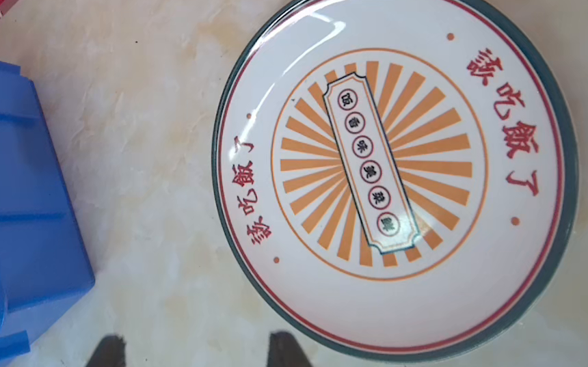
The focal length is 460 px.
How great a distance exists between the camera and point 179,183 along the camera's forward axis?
1.077ft

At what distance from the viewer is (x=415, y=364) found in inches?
10.16

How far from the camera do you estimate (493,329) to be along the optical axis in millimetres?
223

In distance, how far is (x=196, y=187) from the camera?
0.321 m

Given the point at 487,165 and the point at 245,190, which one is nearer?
the point at 487,165

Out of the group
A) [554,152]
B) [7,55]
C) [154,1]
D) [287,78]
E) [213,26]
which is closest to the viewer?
[554,152]

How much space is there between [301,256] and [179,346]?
0.119 metres

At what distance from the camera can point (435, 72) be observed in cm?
24.0

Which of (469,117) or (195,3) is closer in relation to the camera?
(469,117)

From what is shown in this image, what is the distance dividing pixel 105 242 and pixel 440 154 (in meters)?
0.261

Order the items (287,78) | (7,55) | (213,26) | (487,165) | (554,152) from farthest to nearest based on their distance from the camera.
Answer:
(7,55) > (213,26) > (287,78) > (487,165) > (554,152)

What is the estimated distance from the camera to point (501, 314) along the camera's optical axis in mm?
223

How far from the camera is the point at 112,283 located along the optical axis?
1.184ft

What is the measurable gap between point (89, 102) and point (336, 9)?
0.782 feet

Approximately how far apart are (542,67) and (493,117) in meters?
0.028

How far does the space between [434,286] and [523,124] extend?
7.9 cm

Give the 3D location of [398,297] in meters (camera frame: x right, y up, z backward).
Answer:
(0.047, -0.049, -0.252)

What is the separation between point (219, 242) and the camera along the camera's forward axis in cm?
31.3

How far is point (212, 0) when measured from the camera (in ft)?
1.024

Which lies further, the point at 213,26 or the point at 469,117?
the point at 213,26

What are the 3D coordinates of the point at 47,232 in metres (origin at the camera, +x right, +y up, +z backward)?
(-0.198, -0.039, -0.349)

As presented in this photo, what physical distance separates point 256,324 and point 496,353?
0.125 meters

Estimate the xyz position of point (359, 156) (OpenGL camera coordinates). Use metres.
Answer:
(0.032, 0.015, -0.260)
